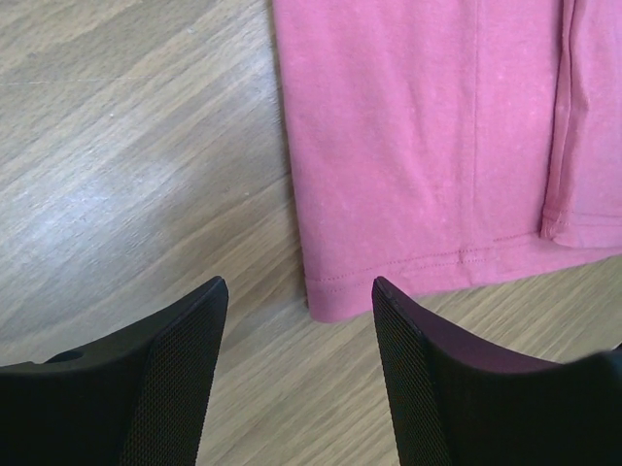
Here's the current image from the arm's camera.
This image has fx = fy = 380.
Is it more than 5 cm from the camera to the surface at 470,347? yep
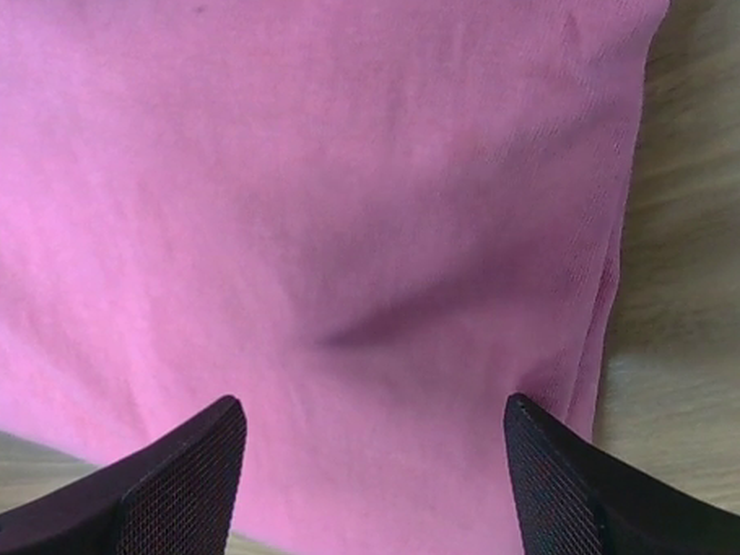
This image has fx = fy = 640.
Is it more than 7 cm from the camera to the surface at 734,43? yep
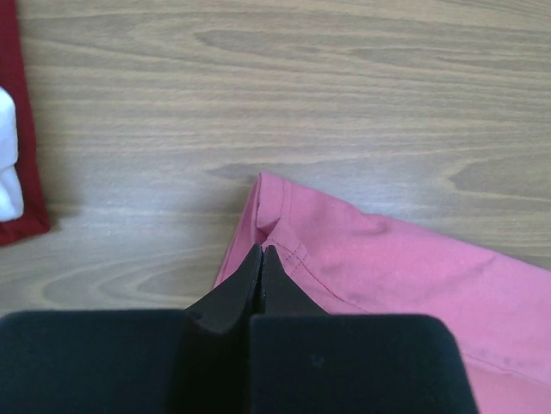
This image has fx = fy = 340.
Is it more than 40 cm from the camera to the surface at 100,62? nope
